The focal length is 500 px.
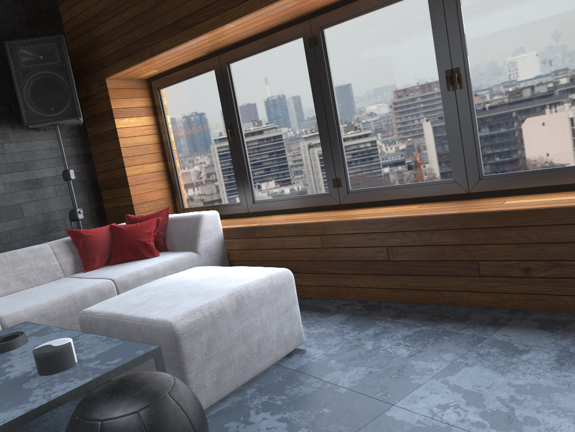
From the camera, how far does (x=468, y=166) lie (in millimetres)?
3065

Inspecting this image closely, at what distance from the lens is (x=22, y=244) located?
431 cm

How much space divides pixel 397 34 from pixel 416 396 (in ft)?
7.40

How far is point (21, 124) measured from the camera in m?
4.36

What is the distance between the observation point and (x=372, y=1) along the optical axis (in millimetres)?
3230

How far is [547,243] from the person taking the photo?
8.06ft

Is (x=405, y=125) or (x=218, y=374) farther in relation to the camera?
(x=405, y=125)

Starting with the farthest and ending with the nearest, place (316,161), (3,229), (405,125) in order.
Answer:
(3,229)
(316,161)
(405,125)

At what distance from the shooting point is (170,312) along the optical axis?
212cm

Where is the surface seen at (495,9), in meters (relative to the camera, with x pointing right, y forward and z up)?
(1.17, 2.81, 1.16)

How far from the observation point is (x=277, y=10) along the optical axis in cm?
332

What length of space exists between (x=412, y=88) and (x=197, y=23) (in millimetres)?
1621

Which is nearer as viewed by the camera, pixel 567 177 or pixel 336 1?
pixel 567 177

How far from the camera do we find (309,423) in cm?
189

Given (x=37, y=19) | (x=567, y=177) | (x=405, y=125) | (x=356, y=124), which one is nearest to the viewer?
(x=567, y=177)

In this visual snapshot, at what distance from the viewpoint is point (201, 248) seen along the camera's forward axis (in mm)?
3684

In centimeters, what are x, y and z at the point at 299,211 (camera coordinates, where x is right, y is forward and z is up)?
(9, 398, 3)

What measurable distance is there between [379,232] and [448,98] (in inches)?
36.5

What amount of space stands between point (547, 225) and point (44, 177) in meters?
4.05

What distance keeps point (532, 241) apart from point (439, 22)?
1416 millimetres

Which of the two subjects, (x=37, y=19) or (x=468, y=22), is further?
(x=37, y=19)

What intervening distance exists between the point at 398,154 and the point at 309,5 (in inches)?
46.0

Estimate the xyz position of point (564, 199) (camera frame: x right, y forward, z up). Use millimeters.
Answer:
(1412, 2543, 79)
